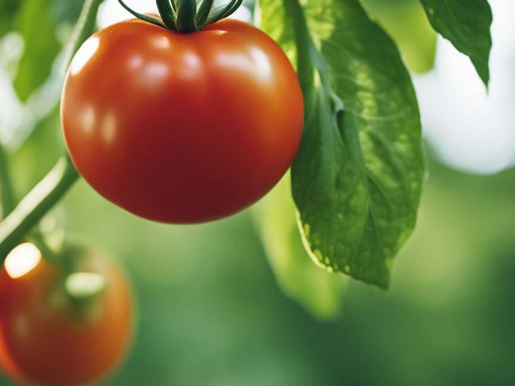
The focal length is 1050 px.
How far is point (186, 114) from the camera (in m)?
0.294
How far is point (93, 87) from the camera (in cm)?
29.7
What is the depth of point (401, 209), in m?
0.337
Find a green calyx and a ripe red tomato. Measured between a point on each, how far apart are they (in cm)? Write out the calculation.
Green calyx: pixel (186, 2), depth ≈ 31.1 cm
Ripe red tomato: pixel (182, 119), depth ≈ 29.4 cm
Gap in the image plane ≈ 3.6 cm
Depth gap = 31.1 − 29.4 = 1.7 cm
Total distance = √(gap in the image plane² + depth gap²) = √(3.6² + 1.7²) = 4.0 cm
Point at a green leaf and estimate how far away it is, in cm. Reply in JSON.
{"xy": [349, 127], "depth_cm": 33.9}
